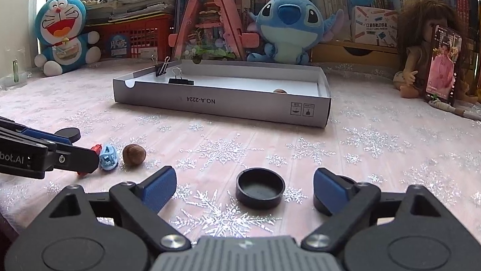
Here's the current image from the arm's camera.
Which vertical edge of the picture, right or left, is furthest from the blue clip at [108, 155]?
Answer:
right
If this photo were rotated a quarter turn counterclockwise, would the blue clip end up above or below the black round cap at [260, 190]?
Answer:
below
